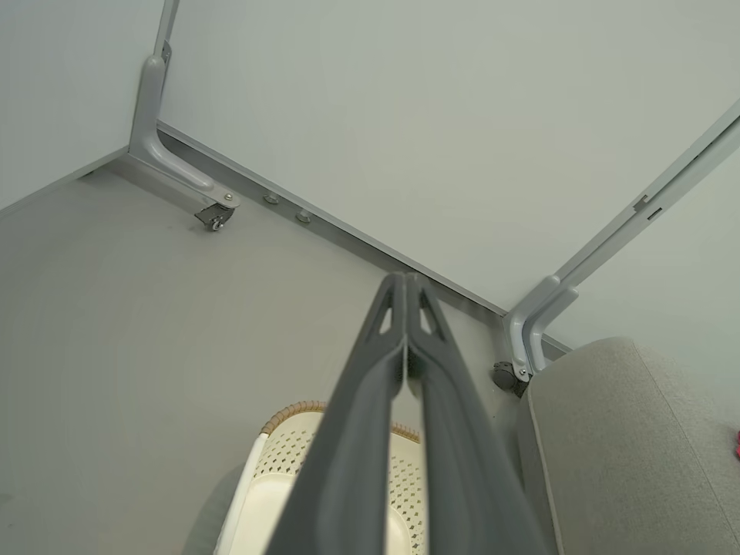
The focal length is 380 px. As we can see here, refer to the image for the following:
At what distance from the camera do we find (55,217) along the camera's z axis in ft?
2.094

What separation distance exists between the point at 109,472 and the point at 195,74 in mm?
680

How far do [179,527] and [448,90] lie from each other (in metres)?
0.775

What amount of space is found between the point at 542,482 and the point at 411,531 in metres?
0.237

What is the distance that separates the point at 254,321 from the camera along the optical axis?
2.263ft

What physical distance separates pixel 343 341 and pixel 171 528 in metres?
0.389

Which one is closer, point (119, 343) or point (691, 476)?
point (691, 476)

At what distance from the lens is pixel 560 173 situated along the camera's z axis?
2.442 ft

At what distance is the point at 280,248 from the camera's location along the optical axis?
0.844m

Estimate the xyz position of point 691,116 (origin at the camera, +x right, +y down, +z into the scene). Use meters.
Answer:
(0.604, -0.304, 0.643)

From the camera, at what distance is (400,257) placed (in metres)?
0.927

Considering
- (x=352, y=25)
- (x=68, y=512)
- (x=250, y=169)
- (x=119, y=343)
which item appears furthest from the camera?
(x=250, y=169)

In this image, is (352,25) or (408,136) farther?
(408,136)

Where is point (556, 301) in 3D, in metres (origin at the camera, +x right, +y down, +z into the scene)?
(0.474, 0.060, 0.926)

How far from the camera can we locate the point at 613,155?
0.709m

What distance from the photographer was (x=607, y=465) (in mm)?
508

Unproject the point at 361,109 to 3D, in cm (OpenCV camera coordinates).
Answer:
(-1.4, -32.7, 72.6)

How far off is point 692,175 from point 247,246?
930mm

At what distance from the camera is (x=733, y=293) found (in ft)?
2.798

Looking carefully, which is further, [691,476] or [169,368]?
[169,368]

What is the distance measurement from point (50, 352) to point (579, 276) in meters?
1.010

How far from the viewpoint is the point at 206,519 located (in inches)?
18.39

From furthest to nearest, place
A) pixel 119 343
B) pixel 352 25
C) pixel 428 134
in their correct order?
pixel 428 134, pixel 352 25, pixel 119 343
